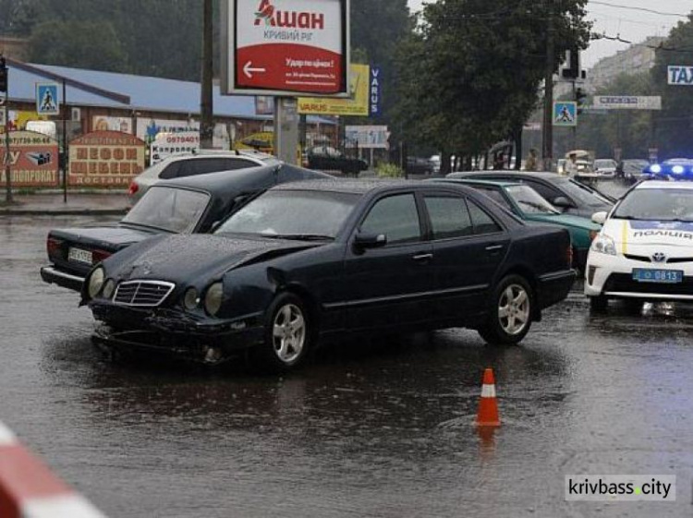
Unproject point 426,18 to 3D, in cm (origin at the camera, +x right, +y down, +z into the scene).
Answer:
(299, -900, 4516)

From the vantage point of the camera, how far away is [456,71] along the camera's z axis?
142 ft

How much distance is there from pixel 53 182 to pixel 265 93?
1332cm

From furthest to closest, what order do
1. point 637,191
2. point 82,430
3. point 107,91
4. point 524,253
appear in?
point 107,91, point 637,191, point 524,253, point 82,430

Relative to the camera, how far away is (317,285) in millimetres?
8914

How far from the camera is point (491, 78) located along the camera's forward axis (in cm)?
4256

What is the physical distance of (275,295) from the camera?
863 centimetres

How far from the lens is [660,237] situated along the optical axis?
12.7 m

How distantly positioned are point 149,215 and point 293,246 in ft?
11.3

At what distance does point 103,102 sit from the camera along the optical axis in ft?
208

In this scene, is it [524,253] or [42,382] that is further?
[524,253]

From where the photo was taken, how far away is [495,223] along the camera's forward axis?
419 inches

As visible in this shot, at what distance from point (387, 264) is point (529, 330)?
264cm

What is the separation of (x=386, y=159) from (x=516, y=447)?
69127 millimetres

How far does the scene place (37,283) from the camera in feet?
47.5

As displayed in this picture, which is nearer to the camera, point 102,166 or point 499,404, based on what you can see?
point 499,404

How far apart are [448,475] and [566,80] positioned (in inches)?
1153

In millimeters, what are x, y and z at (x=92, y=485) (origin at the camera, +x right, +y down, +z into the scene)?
(-1191, 1063, 5660)

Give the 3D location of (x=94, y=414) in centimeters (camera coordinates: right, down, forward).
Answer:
(-154, 95, 738)

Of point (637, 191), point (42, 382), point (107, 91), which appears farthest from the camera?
point (107, 91)

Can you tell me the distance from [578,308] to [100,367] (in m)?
6.22

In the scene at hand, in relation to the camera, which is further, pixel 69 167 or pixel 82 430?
pixel 69 167

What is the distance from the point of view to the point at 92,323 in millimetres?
11297
